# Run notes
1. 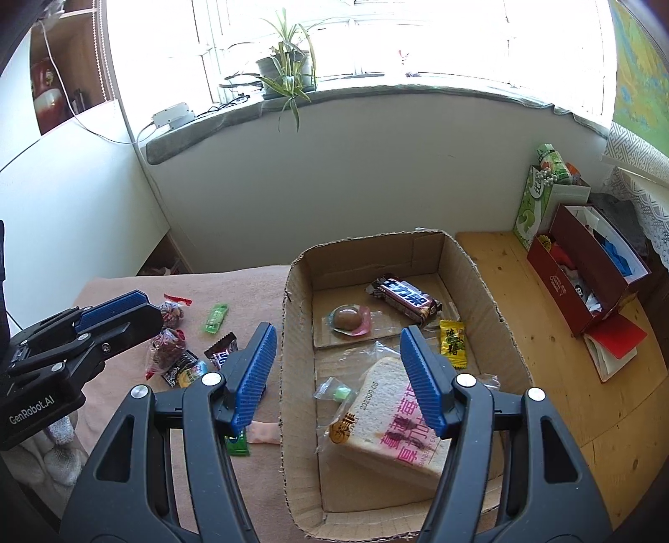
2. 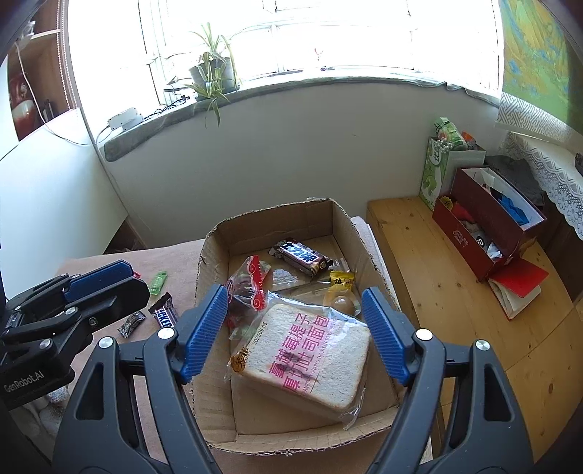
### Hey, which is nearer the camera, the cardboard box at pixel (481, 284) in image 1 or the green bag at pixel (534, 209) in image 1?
The cardboard box

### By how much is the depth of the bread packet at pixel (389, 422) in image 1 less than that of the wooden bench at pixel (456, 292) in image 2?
30.5 cm

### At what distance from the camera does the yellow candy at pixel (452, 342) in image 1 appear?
Approximately 21.6 cm

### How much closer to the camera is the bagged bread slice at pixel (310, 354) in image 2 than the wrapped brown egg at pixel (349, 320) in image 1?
8.4 cm

